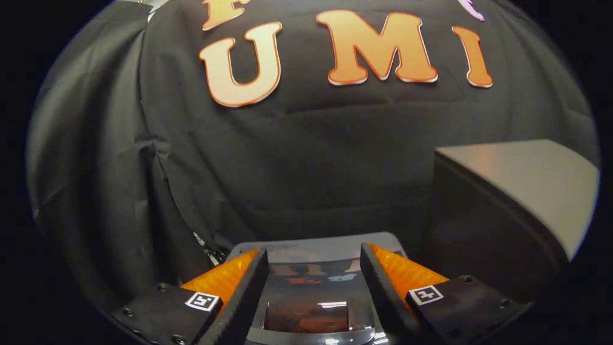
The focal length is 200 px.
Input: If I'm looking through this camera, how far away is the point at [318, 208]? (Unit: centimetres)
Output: 67.2
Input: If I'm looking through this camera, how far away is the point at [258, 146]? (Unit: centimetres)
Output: 61.4
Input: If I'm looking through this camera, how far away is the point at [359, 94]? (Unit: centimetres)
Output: 50.9
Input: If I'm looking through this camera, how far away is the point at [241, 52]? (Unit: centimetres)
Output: 48.7
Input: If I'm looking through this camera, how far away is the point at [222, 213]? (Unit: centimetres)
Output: 75.5
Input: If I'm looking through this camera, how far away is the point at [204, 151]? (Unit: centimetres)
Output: 65.1
